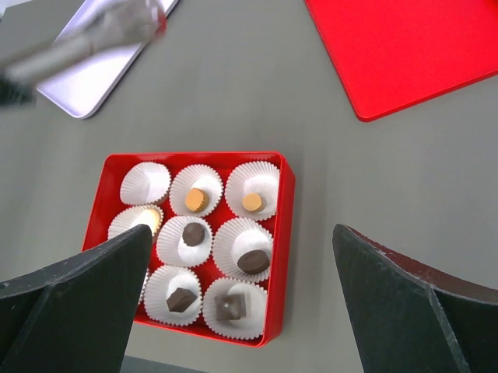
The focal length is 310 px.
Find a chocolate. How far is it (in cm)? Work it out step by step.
Pixel: (254, 260)
Edges: (248, 253), (258, 273)
Apparent size = √((258 - 248)² + (273 - 253)²) = 22 px
Actual size ≈ 2.5 cm
Distance = focal length × actual size / apparent size = 310 × 2.5 / 22 = 35.2 cm
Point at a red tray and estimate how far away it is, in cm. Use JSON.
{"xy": [107, 205], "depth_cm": 41.3}
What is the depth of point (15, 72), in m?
0.234
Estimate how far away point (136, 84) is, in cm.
52.0
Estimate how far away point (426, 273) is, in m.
0.087
